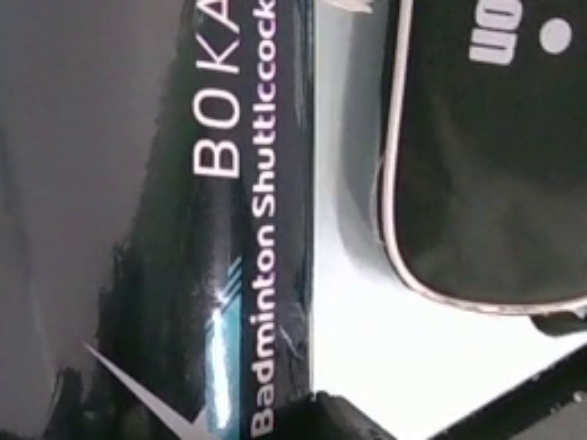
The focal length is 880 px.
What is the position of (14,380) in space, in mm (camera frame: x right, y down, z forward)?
(-38, 22, 115)

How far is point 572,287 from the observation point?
0.335 meters

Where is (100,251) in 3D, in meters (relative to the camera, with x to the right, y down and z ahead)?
(-0.026, 0.004, 0.117)

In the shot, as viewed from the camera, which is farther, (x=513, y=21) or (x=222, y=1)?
(x=513, y=21)

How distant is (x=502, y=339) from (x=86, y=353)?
11.45 inches

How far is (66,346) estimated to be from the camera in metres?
0.115

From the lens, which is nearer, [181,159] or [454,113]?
[181,159]

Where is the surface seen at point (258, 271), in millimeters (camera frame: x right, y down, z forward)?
(-5, 8, 128)

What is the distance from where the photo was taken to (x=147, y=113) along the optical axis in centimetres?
12.1

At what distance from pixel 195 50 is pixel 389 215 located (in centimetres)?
19.4

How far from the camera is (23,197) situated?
0.118 m

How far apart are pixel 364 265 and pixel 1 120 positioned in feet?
0.743

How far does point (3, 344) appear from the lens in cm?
11.6

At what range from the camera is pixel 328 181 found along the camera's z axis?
0.316 meters

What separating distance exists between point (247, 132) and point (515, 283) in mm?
222

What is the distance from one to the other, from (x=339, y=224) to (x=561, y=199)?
0.248 feet

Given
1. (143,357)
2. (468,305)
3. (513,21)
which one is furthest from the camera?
(468,305)

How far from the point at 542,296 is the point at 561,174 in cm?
4.4

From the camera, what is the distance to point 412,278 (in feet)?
1.057

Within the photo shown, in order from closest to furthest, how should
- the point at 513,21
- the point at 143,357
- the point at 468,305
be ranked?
the point at 143,357
the point at 513,21
the point at 468,305

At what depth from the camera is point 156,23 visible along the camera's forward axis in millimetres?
124

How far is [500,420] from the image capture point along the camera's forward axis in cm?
39.8
